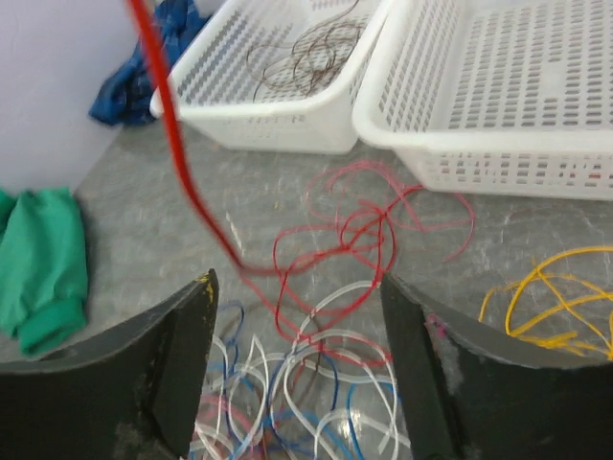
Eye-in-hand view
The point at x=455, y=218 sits 32.0 centimeters from the camera.
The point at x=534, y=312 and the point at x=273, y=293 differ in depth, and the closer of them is the point at x=534, y=312.
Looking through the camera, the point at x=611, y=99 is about 31.3 centimeters away.
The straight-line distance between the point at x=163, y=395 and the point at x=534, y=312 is 25.7 centimeters.
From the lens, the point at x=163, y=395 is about 9.0 centimeters away.
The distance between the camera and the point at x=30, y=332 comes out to 41.4 centimeters.
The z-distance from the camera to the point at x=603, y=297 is 24.6 centimeters.
